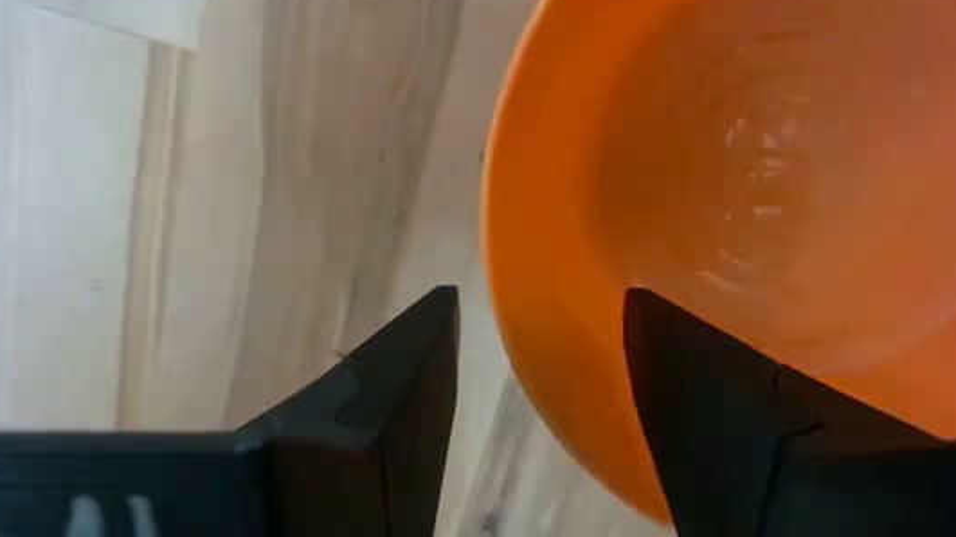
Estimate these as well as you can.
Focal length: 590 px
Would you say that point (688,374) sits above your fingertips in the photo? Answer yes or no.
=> no
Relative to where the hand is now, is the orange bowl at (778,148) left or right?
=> right
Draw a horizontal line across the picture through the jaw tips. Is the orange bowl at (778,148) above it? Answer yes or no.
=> yes
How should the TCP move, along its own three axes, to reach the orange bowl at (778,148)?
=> right: 4.9 cm, then up: 2.7 cm, then forward: 2.4 cm
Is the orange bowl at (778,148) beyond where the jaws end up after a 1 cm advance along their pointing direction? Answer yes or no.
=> yes
